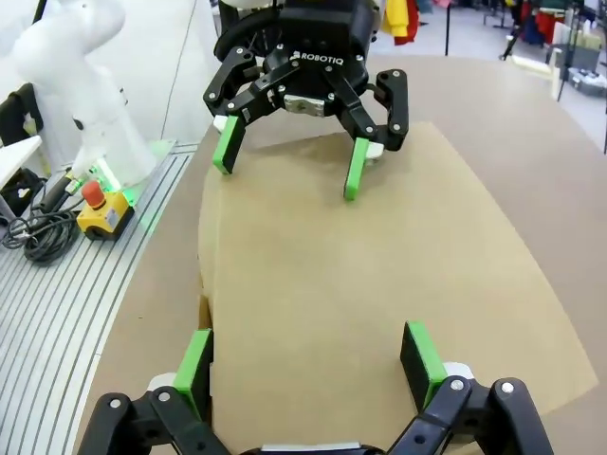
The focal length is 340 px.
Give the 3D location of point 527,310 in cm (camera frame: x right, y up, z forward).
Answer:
(10.4, -3.5, 13.4)

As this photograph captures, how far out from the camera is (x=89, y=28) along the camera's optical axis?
1.435 ft

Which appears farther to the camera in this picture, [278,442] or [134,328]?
[134,328]

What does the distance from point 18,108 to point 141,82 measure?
84.1cm

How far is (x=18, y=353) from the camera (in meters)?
0.403

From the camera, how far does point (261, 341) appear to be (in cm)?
14.0

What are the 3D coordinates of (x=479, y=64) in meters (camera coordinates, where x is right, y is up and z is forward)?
(0.353, 0.343, 0.571)

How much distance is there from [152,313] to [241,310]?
15.8 cm

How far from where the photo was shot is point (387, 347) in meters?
0.132

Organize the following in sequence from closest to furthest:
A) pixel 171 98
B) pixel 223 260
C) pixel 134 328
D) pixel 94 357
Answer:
pixel 223 260 < pixel 134 328 < pixel 94 357 < pixel 171 98

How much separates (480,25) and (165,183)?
16.662ft

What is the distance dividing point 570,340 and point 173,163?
28.68 inches

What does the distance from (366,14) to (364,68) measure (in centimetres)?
4.8

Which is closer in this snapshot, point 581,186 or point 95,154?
point 581,186

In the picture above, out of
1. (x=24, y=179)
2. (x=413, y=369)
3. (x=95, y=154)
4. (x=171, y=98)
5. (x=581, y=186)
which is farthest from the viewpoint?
(x=171, y=98)

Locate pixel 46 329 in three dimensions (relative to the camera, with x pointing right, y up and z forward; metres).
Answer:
(-0.416, -0.152, 0.433)

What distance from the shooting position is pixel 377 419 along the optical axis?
0.109 m

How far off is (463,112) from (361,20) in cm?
28.2

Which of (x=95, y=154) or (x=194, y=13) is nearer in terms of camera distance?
(x=95, y=154)

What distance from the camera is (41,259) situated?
1.750 ft

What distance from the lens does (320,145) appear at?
0.268 metres

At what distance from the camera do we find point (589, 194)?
299mm

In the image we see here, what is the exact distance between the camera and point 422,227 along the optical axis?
7.48 inches
